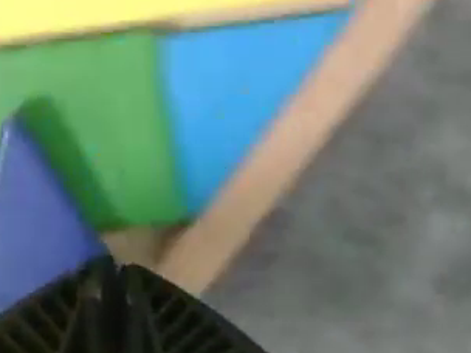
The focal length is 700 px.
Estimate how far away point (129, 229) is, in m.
0.135
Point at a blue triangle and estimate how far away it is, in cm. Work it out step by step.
Location: (231, 76)
Edges: (172, 34), (276, 114)
Apparent size = √((276 - 172)² + (114 - 34)²) = 131 px
Real size ≈ 2.4 cm
Depth = focal length × real size / apparent size = 700 × 2.4 / 131 = 12.8 cm
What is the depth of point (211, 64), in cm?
12.2
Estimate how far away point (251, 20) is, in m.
0.124
